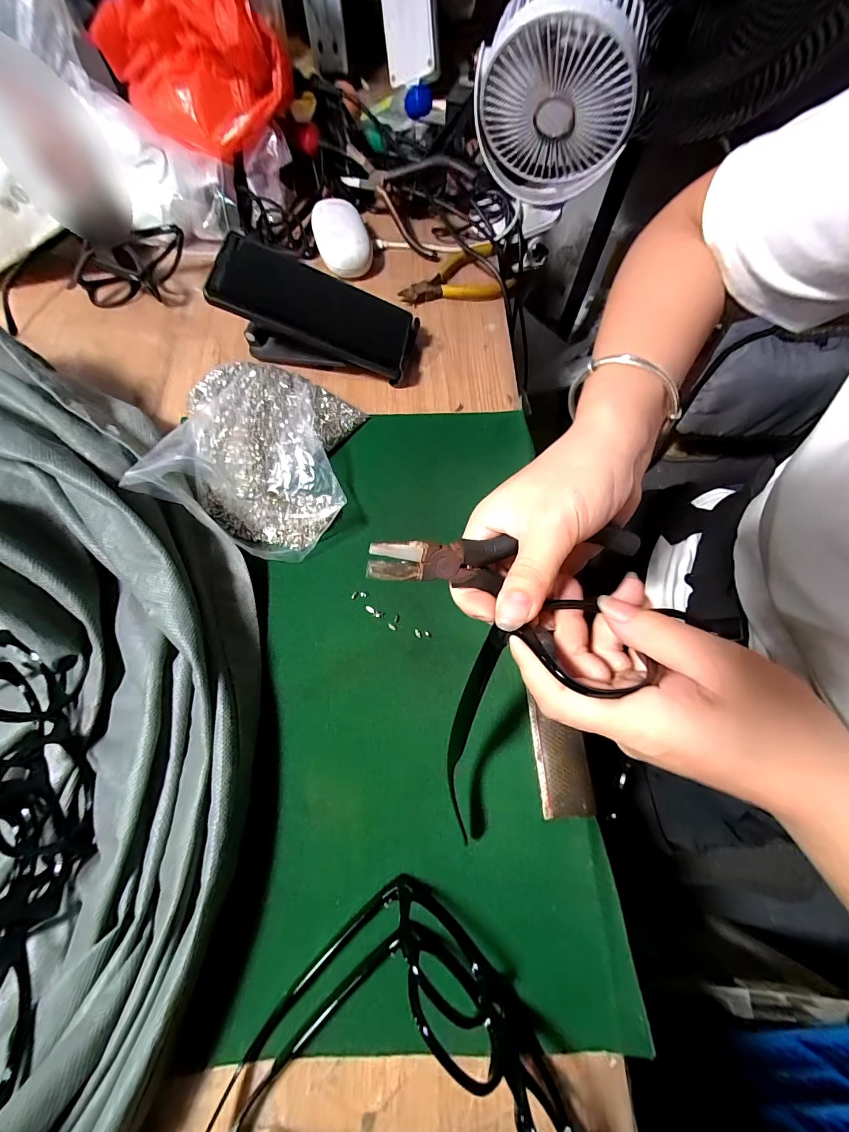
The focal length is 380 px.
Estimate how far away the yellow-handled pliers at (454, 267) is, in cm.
40.9
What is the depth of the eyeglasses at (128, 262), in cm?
38.6
